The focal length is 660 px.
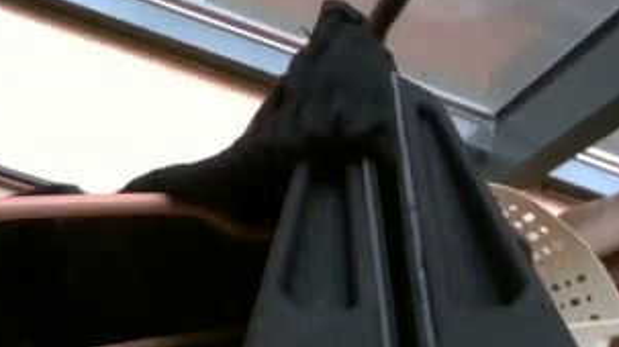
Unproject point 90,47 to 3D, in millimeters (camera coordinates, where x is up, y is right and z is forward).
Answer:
(247, -425, 1288)

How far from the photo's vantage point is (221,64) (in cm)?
133.2

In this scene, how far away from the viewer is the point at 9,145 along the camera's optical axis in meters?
1.18

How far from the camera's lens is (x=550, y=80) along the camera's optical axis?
4.117ft

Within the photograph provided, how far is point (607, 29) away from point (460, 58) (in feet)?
0.95

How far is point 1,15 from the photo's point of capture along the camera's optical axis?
1.26 metres

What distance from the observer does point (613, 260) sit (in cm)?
126.8

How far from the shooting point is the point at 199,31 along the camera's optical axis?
1.31 m

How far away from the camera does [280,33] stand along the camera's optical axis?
1352 mm

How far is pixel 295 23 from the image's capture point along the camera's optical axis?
4.381 ft

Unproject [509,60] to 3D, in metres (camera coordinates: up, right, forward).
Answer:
(0.225, 0.397, 1.281)

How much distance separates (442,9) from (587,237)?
0.53 metres

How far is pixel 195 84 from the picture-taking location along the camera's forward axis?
4.359 ft

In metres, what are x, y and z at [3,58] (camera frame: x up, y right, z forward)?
(0.216, -0.569, 1.231)
